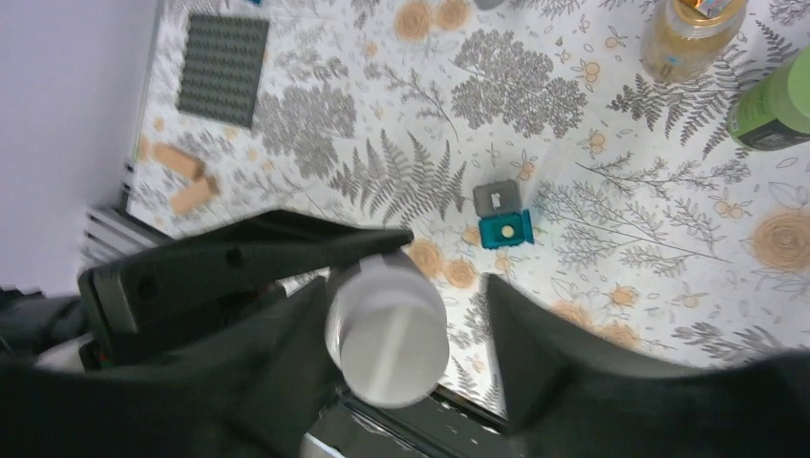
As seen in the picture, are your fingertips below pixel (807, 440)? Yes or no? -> No.
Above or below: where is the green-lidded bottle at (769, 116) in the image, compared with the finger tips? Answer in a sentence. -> The green-lidded bottle at (769, 116) appears above the finger tips in the image.
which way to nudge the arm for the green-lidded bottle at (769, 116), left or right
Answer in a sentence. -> To reach the green-lidded bottle at (769, 116), the hand has to go right.
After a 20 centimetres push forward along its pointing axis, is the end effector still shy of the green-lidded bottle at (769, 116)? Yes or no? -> no
